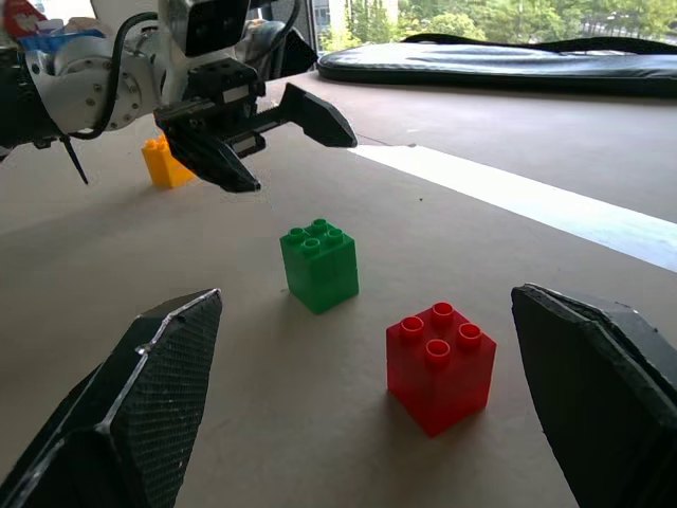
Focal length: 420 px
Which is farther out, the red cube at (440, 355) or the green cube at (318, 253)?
The green cube is farther.
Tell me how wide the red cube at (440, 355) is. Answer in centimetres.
My estimate is 4.8 cm.
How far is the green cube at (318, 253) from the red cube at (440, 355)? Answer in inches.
About 3.8 in, straight-line.
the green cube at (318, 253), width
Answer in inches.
Maybe 1.6 in.
